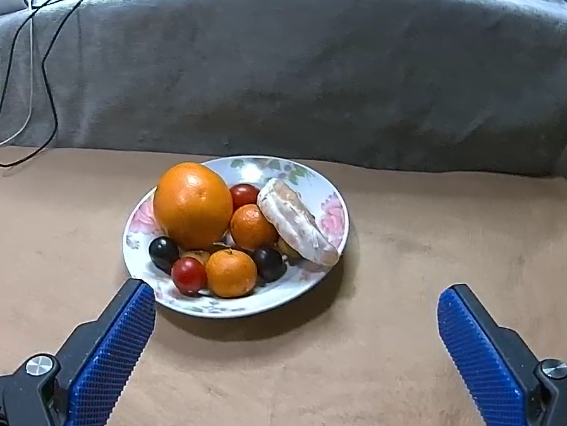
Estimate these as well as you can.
the peeled pomelo segment near column 279, row 201 width estimate: 2.5 centimetres
d(the orange near column 191, row 201, the peeled pomelo segment near column 279, row 201): 6.5 centimetres
